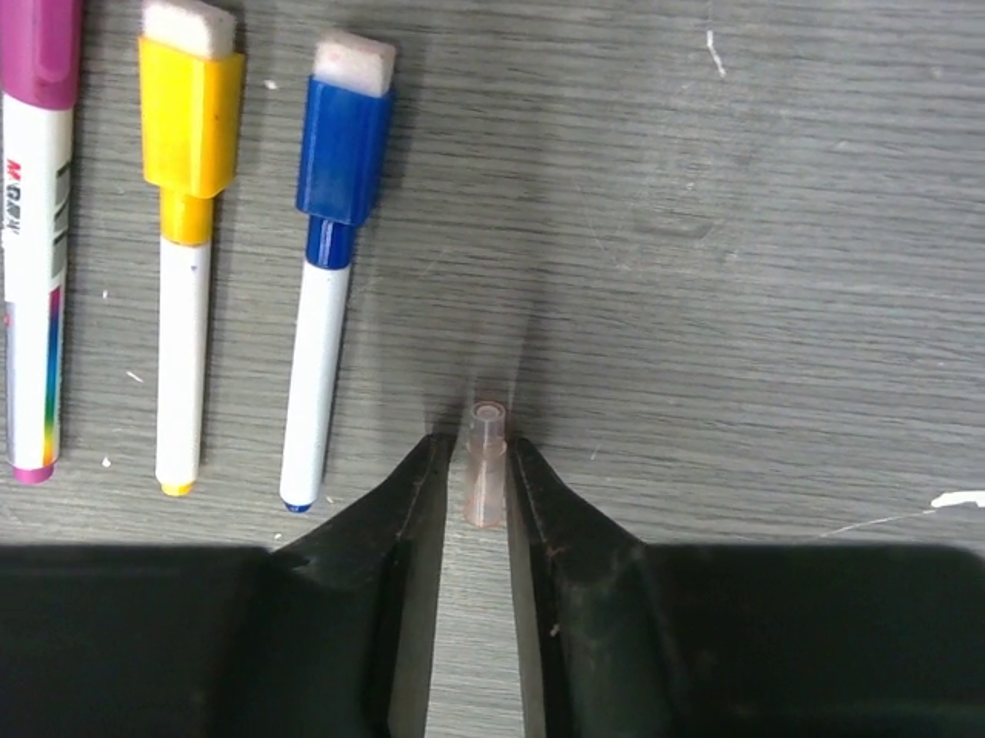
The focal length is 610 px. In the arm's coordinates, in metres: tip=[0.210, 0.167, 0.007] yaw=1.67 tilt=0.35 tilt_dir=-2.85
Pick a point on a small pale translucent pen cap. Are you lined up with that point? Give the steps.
Small pale translucent pen cap: pixel (487, 423)
Where the gripper would land: (475, 448)
Error right in the image ≈ 0.003 m
Error up in the image ≈ 0.008 m
Image right, in the arm's axes = (cos(yaw), sin(yaw)) = (cos(1.67), sin(1.67)) = (-0.099, 0.995)
Image up, in the arm's axes = (-sin(yaw), cos(yaw)) = (-0.995, -0.099)
Move = error right · image right + error up · image up = 0.003 · (-0.099, 0.995) + 0.008 · (-0.995, -0.099) = (-0.008, 0.002) m
Goal = tip + move = (0.210, 0.167) + (-0.008, 0.002) = (0.202, 0.169) m
Distance to move = √((-0.008)² + 0.002²) = 0.008 m
Lined up (within 0.02 m)? 0.008 < 0.02, so yes
